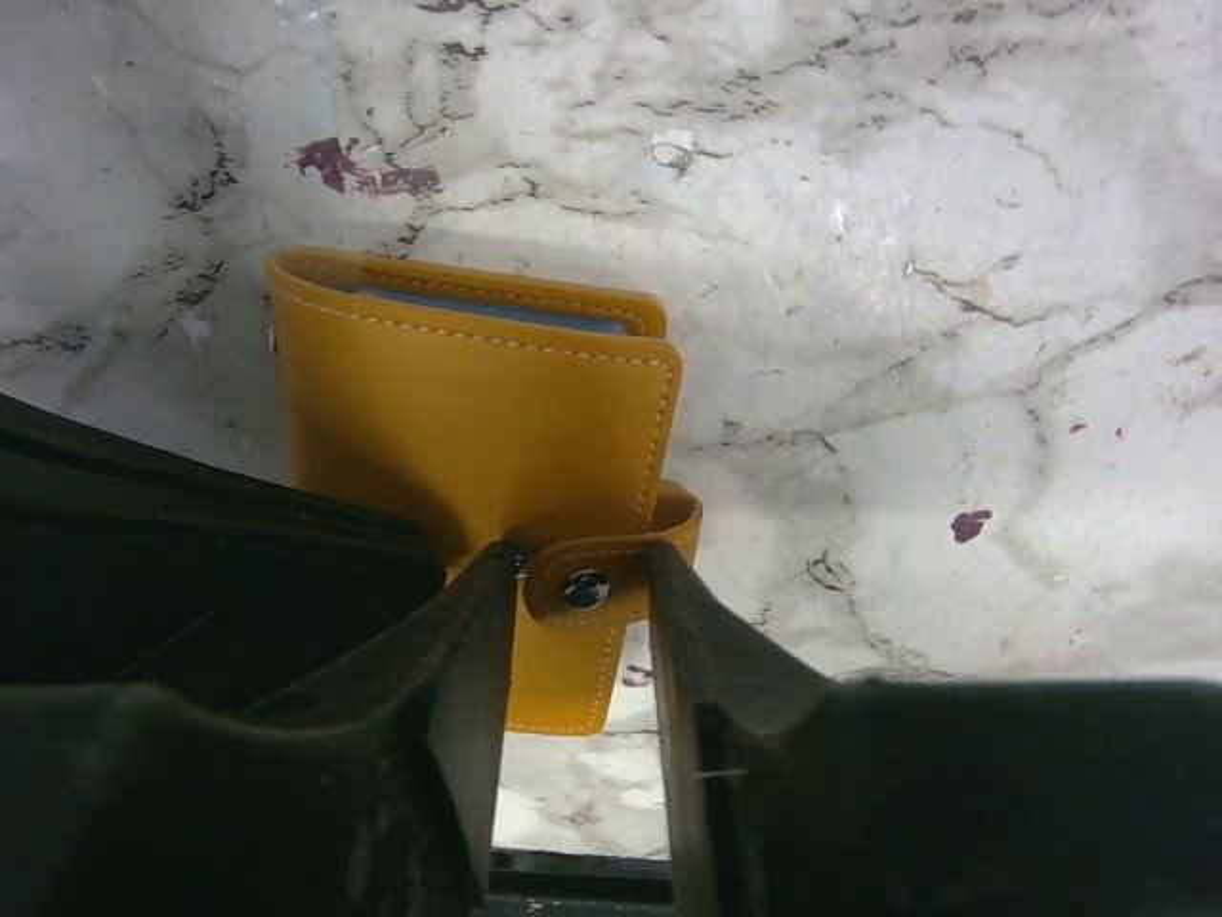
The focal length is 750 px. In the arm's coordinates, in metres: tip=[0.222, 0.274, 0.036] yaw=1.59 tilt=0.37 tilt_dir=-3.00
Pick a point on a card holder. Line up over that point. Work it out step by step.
Card holder: pixel (468, 402)
Where the gripper would land: (587, 562)
Offset right in the picture ≈ -0.020 m
Offset up in the picture ≈ 0.034 m
Picture right, in the arm's axes = (cos(yaw), sin(yaw)) = (cos(1.59), sin(1.59)) = (-0.019, 1.000)
Picture up, in the arm's axes = (-sin(yaw), cos(yaw)) = (-1.000, -0.019)
Move = offset right × picture right + offset up × picture up = -0.020 × (-0.019, 1.000) + 0.034 × (-1.000, -0.019) = (-0.034, -0.021) m
Target = tip + move = (0.222, 0.274) + (-0.034, -0.021) = (0.188, 0.253) m
Distance to move = √((-0.034)² + (-0.021)²) = 0.040 m
Already lined up (within 0.02 m)? 0.040 ≥ 0.02, so no
